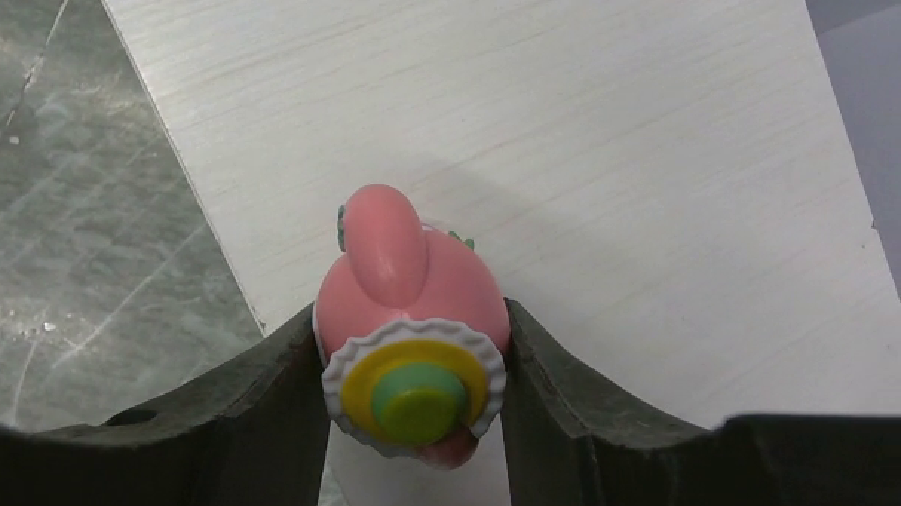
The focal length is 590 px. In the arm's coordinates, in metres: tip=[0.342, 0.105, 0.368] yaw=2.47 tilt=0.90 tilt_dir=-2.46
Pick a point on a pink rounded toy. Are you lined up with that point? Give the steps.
Pink rounded toy: at (411, 316)
Going straight down, the gripper lands at: (416, 312)
Gap right in the image ≈ -0.010 m
Gap up in the image ≈ 0.005 m
Image right, in the arm's axes = (cos(yaw), sin(yaw)) = (cos(2.47), sin(2.47)) = (-0.783, 0.622)
Image up, in the arm's axes = (-sin(yaw), cos(yaw)) = (-0.622, -0.783)
Move = gap right · image right + gap up · image up = -0.010 · (-0.783, 0.622) + 0.005 · (-0.622, -0.783) = (0.005, -0.010) m
Goal = tip + move = (0.342, 0.105) + (0.005, -0.010) = (0.347, 0.095) m
Distance to move = √(0.005² + (-0.010)²) = 0.011 m
Lined up (within 0.02 m)? 0.011 < 0.02, so yes
